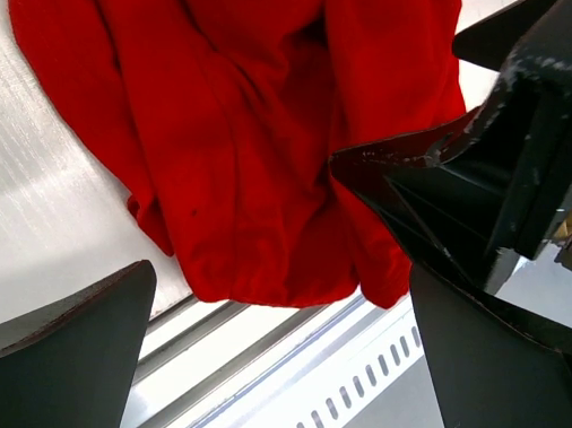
Q: How far left or right should I steer the arm to line up with the red cloth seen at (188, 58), in centimeters? Format: JSON Positive means left.
A: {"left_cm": 3.9}
Q: Along the tool's pointing axis, how far past the tip is the red cloth, in centimeters? Format: JSON
A: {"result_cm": 8.9}
